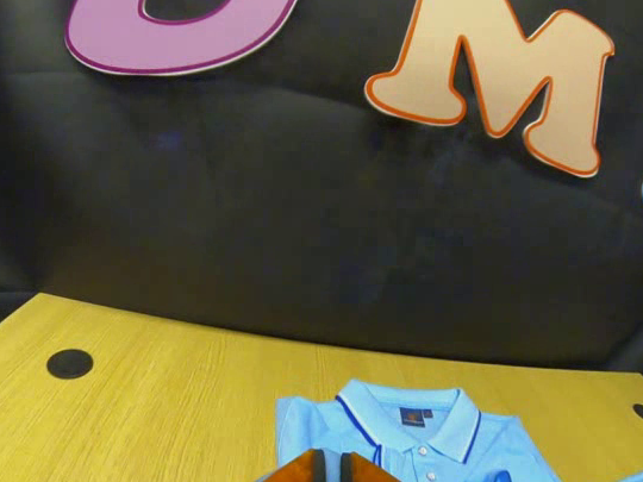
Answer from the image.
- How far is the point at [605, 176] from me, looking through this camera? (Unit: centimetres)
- I'd estimate 40.1 centimetres.
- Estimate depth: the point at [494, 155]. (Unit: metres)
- About 0.387 metres.
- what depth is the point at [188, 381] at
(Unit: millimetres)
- Maybe 320 millimetres.
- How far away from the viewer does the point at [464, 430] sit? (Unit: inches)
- 12.2 inches, roughly.
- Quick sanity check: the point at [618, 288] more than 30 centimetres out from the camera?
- yes
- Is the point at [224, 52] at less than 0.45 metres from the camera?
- yes
